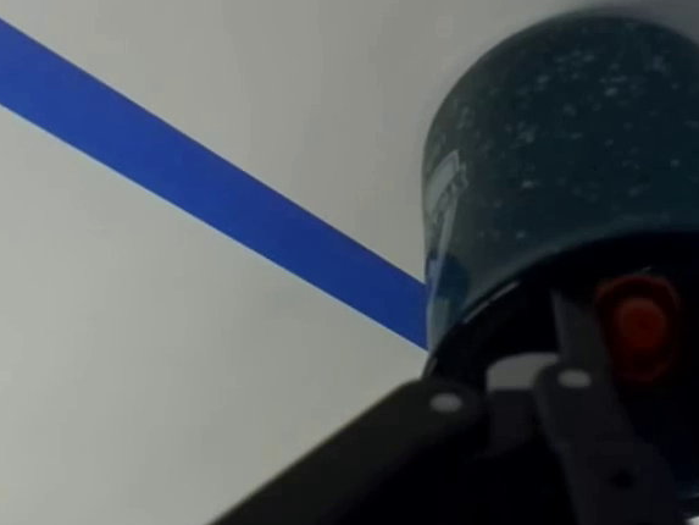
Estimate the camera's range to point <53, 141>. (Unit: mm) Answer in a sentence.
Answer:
Its depth is about 266 mm.
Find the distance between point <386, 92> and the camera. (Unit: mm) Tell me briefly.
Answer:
Roughly 252 mm.
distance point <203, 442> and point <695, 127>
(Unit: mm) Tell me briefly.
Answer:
244 mm
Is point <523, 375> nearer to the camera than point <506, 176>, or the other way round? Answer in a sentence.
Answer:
Point <523, 375> is closer.
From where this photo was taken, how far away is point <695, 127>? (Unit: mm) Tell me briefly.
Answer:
Close to 185 mm.
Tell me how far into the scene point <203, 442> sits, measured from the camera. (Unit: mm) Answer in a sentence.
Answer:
The depth is 365 mm.
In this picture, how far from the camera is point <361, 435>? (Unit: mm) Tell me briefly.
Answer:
114 mm or so.
